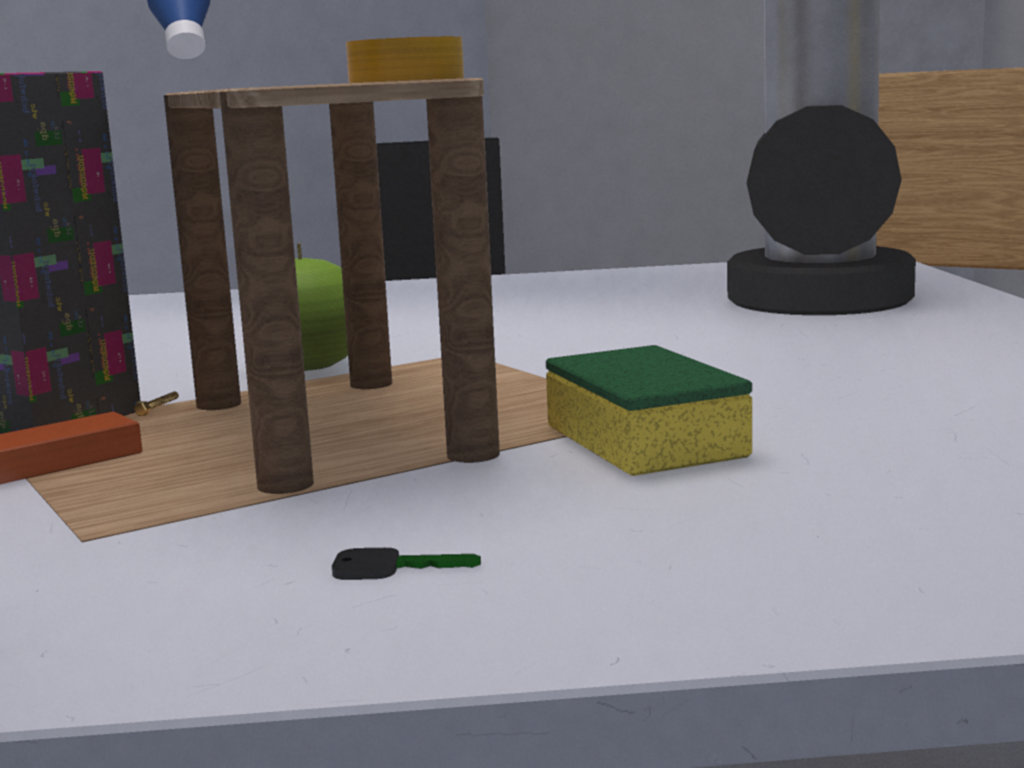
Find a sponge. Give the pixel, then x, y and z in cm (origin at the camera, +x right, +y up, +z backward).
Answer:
[650, 408], at (6.2, -1.1, -56.7)

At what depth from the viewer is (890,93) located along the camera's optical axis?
1.94m

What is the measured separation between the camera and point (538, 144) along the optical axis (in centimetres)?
464.7

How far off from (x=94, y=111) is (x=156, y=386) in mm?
186

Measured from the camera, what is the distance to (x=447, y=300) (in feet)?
1.93

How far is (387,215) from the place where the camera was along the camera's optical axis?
143.58 inches

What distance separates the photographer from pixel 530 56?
4.58m

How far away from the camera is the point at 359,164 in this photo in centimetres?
72.9

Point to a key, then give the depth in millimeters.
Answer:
(391, 562), 473 millimeters

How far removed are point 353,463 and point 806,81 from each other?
0.49 metres

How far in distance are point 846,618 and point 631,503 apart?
0.14 m

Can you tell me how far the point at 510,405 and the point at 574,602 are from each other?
27.7cm

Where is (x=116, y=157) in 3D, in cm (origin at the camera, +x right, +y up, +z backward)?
(-105.1, 60.2, -336.1)

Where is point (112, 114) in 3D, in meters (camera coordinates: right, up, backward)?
(-1.054, 0.711, -3.338)

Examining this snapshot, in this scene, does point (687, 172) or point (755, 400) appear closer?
point (755, 400)

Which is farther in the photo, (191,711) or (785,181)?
(785,181)

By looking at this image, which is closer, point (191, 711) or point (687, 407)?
point (191, 711)

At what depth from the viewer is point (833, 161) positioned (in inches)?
35.79

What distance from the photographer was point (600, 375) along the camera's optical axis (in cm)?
60.7
